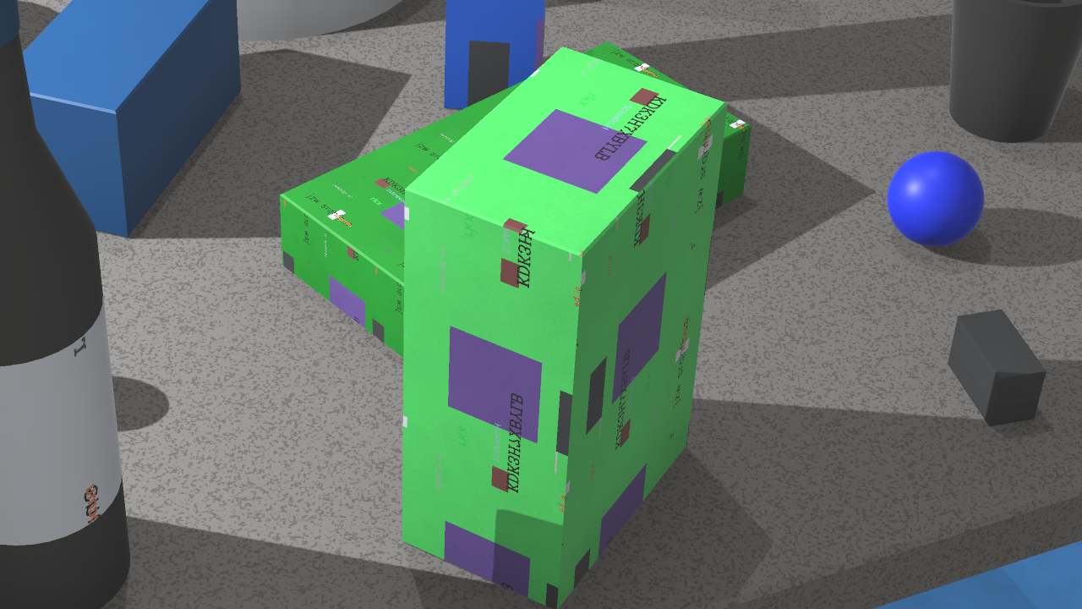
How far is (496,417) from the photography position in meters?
0.690

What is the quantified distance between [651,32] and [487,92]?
107 millimetres

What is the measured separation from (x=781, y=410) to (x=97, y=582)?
26.5 centimetres

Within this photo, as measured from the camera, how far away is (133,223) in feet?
2.893

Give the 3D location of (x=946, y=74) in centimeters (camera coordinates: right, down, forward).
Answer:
(19.0, -10.8, 100.7)

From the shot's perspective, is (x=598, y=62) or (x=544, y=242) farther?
(x=598, y=62)

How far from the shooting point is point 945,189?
0.873m

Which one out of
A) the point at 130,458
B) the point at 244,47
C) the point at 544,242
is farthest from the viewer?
the point at 244,47

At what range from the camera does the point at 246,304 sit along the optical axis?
85.0 centimetres

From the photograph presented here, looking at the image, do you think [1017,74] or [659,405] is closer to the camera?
[659,405]

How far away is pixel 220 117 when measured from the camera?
3.114 feet

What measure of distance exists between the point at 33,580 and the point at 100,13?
0.956 ft

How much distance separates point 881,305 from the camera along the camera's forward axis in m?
0.868

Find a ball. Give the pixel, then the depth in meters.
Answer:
[936, 199], 0.873 meters

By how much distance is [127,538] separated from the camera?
2.389 ft

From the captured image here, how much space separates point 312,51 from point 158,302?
19.5cm

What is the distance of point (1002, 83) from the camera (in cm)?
94.1

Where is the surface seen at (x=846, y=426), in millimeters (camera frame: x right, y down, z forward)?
(115, 46, 809)
